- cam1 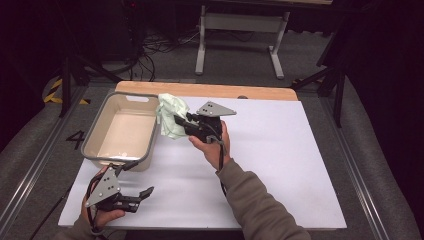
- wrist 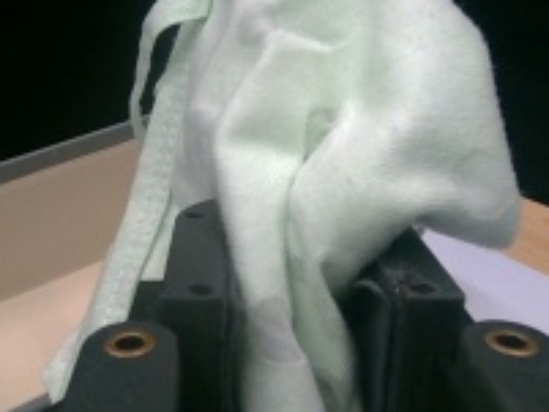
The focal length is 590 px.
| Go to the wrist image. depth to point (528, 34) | 138.1 centimetres |
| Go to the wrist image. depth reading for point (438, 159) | 8.2 centimetres |
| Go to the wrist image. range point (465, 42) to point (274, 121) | 2.9 centimetres |
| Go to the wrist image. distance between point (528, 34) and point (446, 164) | 146.2 centimetres |
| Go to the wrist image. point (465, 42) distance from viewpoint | 8.6 centimetres |
